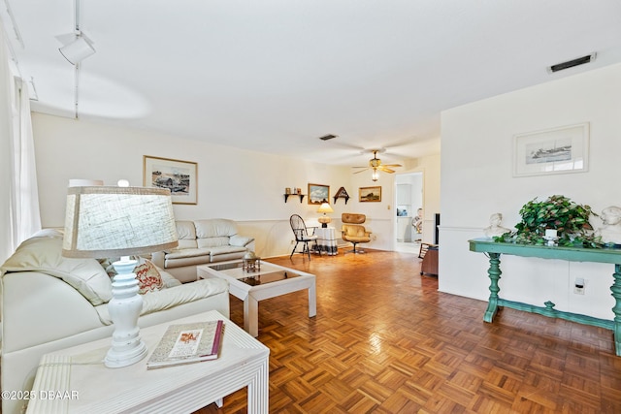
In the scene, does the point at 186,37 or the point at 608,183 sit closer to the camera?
the point at 186,37

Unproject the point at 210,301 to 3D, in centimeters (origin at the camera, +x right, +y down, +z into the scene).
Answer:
(-62, 58, 157)

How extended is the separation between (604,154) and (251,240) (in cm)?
448

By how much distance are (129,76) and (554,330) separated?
4586mm

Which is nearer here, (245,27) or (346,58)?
(245,27)

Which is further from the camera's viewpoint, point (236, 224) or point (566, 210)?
point (236, 224)

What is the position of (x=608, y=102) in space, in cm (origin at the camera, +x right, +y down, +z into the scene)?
(272, -96, 231)

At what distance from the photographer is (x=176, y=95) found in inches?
111

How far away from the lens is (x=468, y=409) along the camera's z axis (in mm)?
1379

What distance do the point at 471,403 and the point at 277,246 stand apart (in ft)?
15.8

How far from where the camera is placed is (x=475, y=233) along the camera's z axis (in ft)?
10.0

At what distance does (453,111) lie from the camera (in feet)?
10.5

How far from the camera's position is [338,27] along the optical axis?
176cm

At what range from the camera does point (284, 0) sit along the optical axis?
5.00 ft

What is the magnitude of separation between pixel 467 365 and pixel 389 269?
2867mm

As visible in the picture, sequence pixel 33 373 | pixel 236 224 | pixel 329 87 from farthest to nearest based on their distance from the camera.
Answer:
1. pixel 236 224
2. pixel 329 87
3. pixel 33 373

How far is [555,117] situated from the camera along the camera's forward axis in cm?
256

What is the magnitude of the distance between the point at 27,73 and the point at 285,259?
4525mm

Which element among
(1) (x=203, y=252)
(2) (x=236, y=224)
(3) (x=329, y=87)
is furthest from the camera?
(2) (x=236, y=224)

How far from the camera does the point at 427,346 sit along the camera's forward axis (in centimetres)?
202

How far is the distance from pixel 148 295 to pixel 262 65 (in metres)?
1.98

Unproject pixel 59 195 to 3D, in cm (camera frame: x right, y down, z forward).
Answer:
(-348, -16, 352)

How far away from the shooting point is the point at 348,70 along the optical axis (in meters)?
2.30
